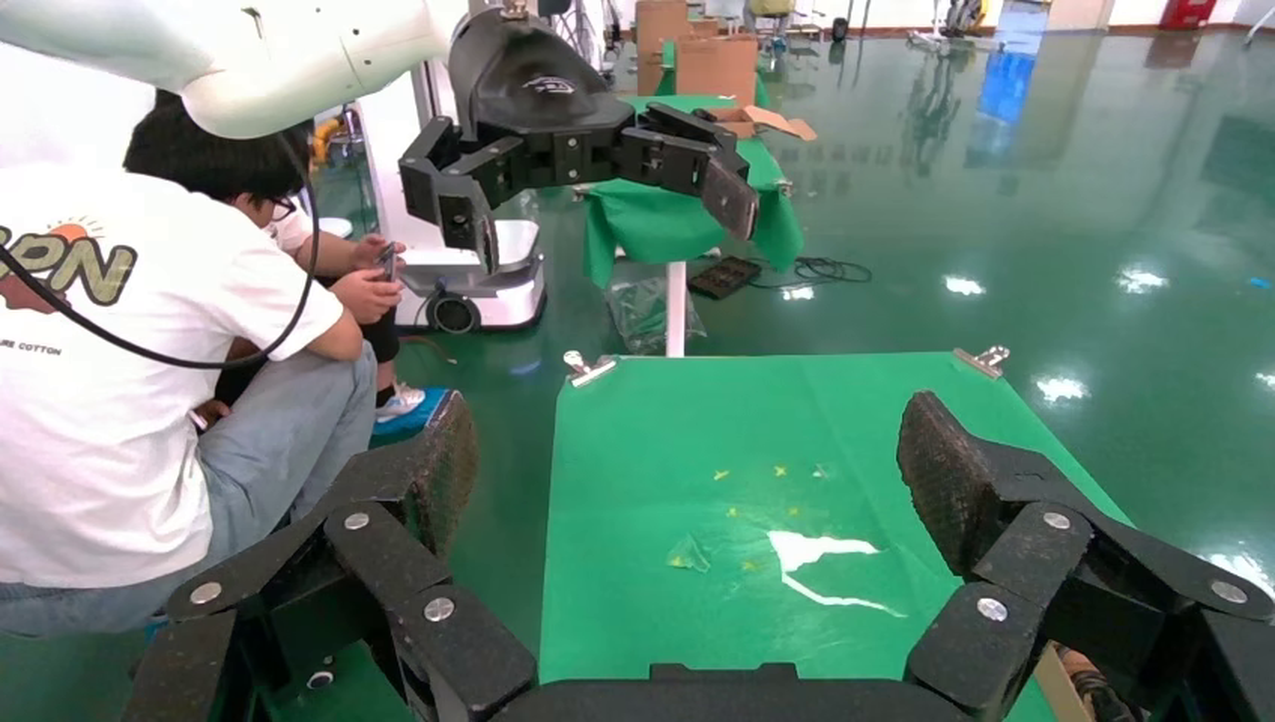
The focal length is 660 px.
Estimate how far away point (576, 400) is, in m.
0.840
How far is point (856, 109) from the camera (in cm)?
435.8
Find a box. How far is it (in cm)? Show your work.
Position in the image: (714, 59)
Edges: (677, 68), (756, 71)
Size in pixels = √((756 - 677)² + (71 - 68)²) = 79 px
Real size ≈ 29.5 cm
Distance = focal length · real size / size in pixels = 660 · 29.5 / 79 = 246.5 cm
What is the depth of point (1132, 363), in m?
2.038
